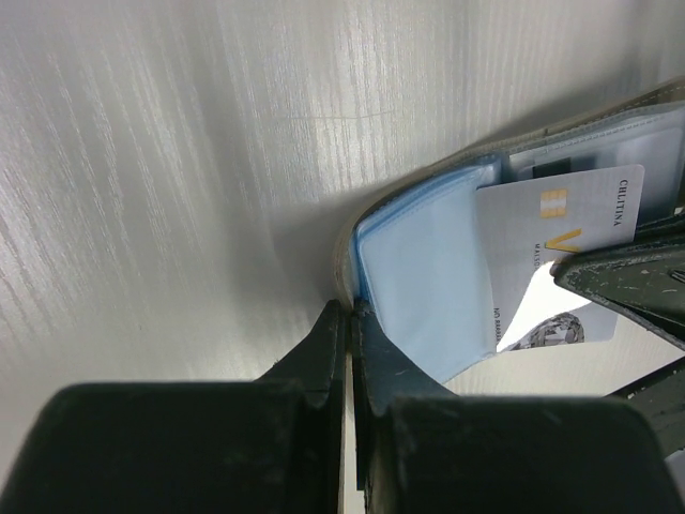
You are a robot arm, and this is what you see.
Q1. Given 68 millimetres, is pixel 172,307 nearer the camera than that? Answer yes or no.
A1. no

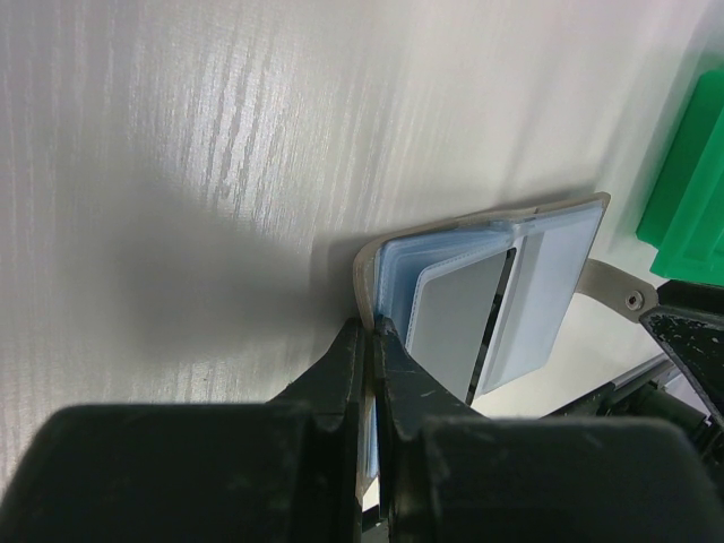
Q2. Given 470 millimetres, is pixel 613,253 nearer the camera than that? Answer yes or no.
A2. yes

